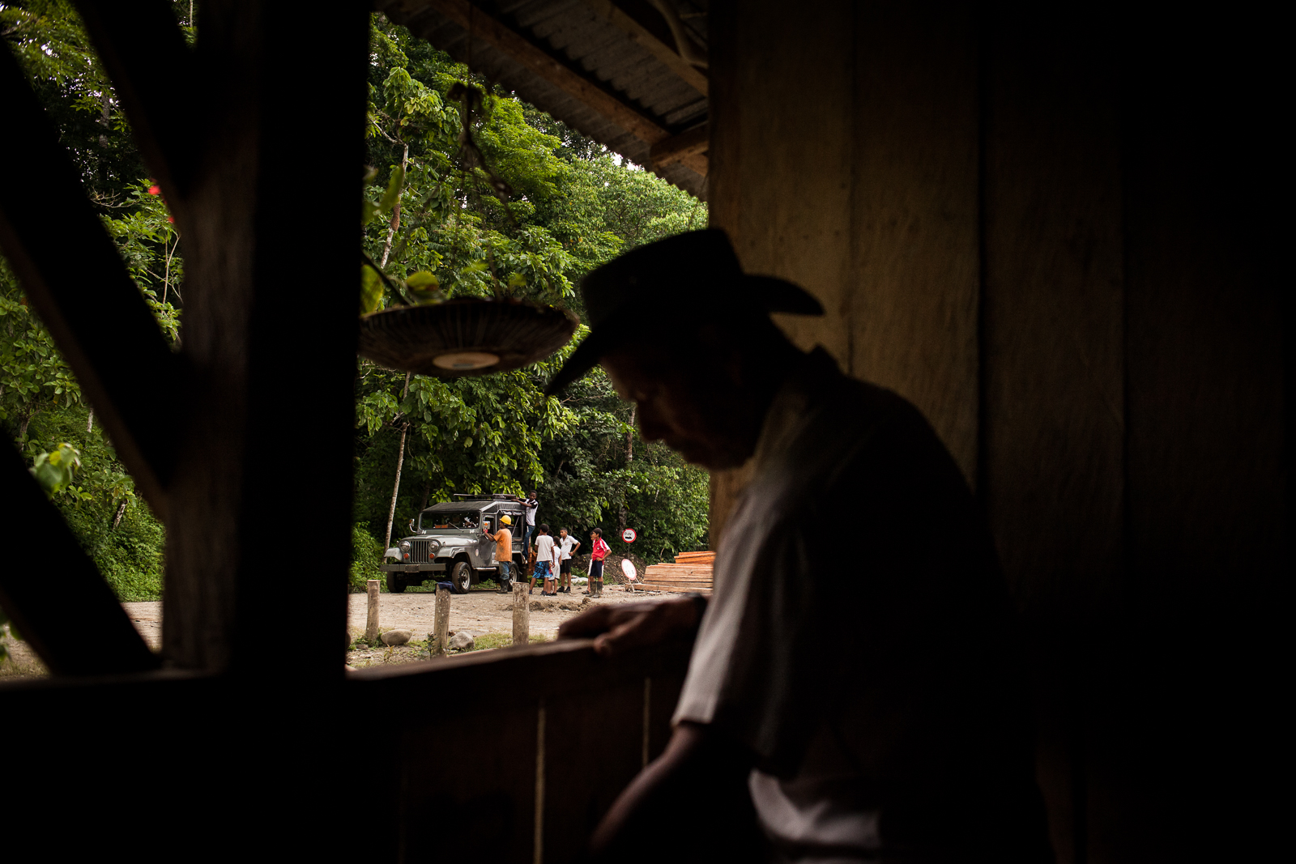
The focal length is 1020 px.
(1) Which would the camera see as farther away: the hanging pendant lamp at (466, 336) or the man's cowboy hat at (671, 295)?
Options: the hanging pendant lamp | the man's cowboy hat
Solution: the hanging pendant lamp
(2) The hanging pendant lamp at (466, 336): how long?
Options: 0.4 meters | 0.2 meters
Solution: 0.4 meters
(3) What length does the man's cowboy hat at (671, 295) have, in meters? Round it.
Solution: 0.4 meters
